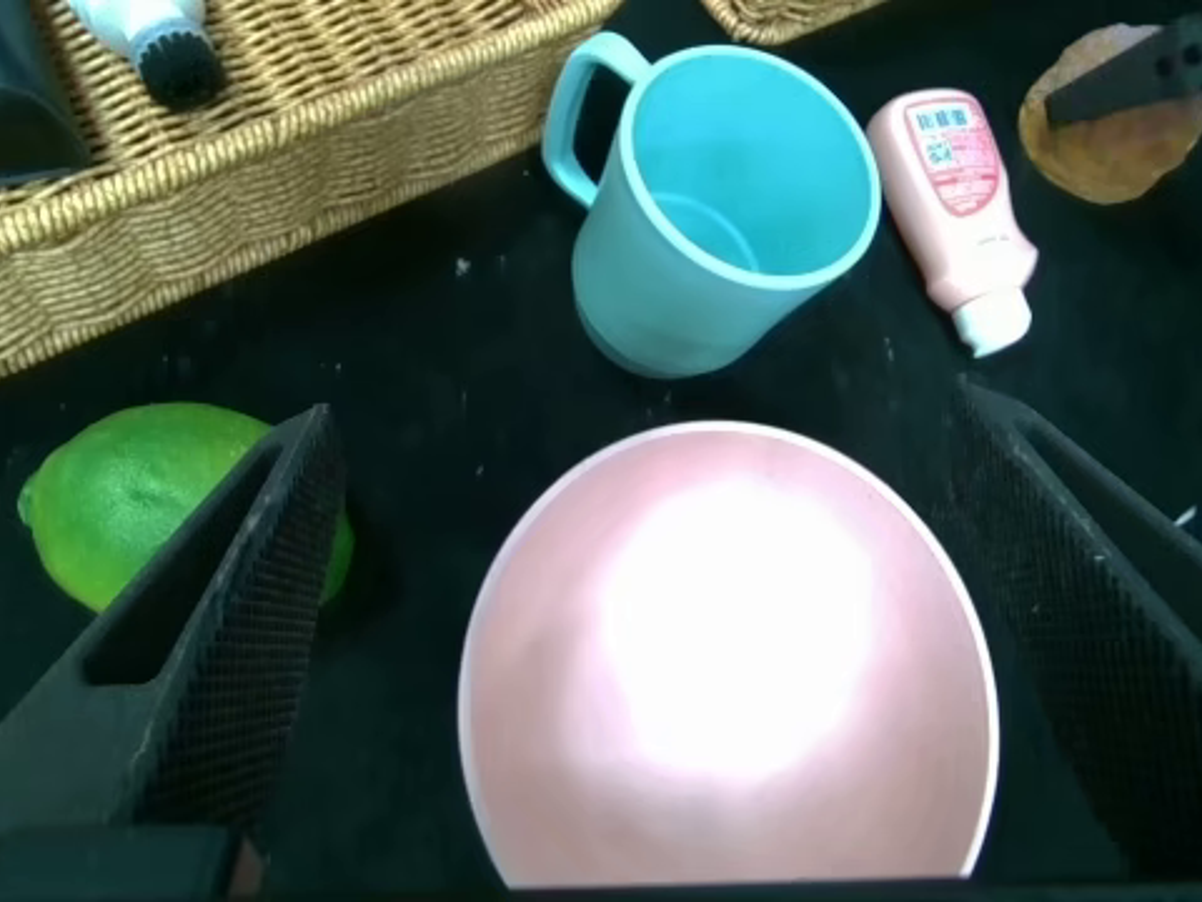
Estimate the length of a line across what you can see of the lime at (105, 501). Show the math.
Real size ≈ 5.5 cm
Edges: (45, 568), (195, 403)
Size in the image = √((195 − 45)² + (568 − 403)²) = 223 px
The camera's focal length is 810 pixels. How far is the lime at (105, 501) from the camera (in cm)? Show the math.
Distance = focal length × real size ÷ size in the image = 810 × 5.5 ÷ 223 = 20.0 cm
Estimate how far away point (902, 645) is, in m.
0.248
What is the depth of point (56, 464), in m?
0.205
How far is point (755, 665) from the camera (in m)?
0.274
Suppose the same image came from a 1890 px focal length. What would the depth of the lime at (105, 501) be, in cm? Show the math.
Distance = focal length × real size ÷ size in the image = 1890 × 5.5 ÷ 223 = 46.6 cm
